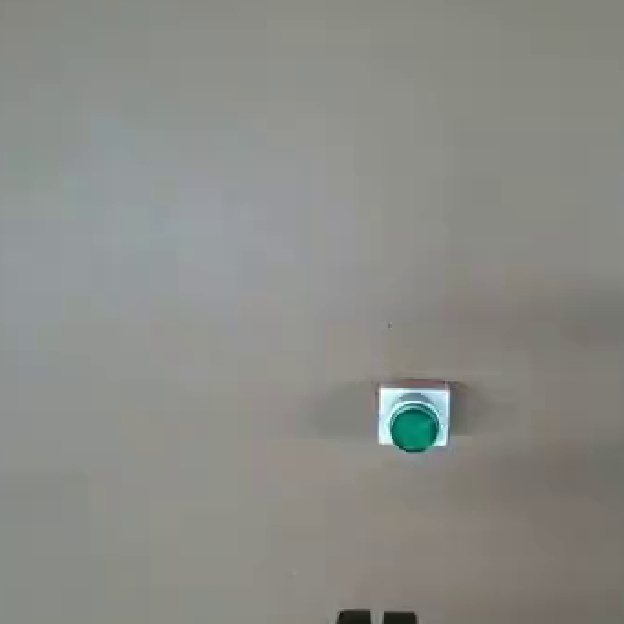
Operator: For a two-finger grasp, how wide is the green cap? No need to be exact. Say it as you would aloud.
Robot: one inch
